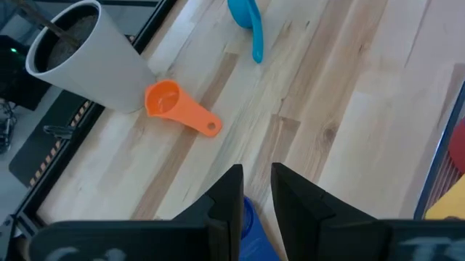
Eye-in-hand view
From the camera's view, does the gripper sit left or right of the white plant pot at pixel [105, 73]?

Right.

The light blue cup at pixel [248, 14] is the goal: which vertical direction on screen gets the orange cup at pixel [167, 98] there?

Up.

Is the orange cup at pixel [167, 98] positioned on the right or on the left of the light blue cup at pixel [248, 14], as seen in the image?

Left.

